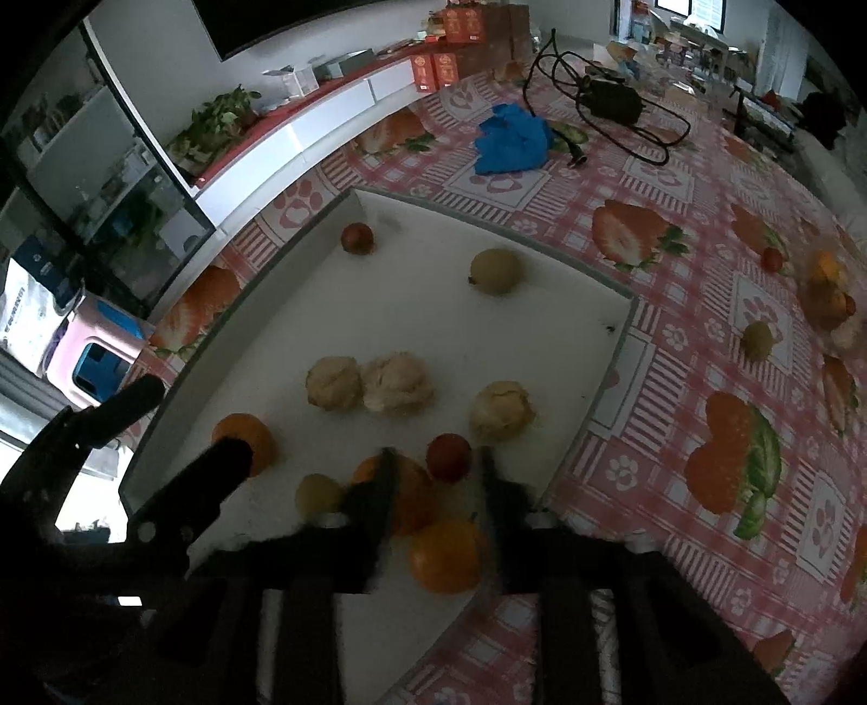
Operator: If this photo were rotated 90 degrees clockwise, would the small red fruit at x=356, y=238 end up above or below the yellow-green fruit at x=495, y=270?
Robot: Above
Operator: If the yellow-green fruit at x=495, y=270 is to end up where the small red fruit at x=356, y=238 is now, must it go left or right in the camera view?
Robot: Left
